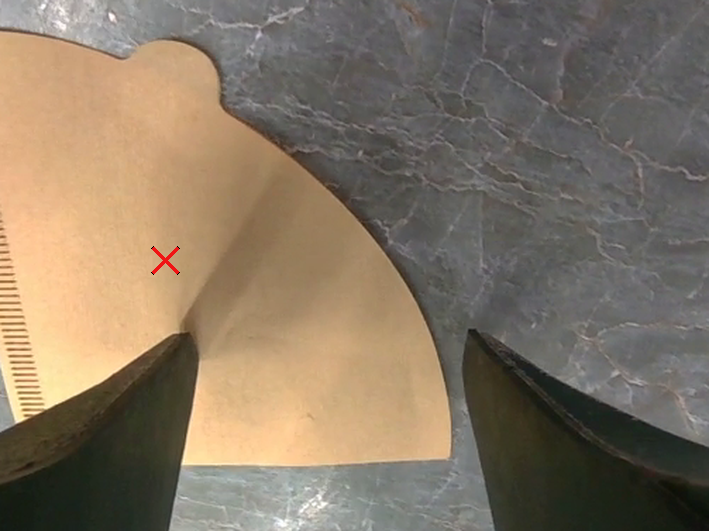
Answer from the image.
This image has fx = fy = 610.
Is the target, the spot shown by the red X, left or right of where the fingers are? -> left
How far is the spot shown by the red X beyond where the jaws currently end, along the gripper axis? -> 11 mm
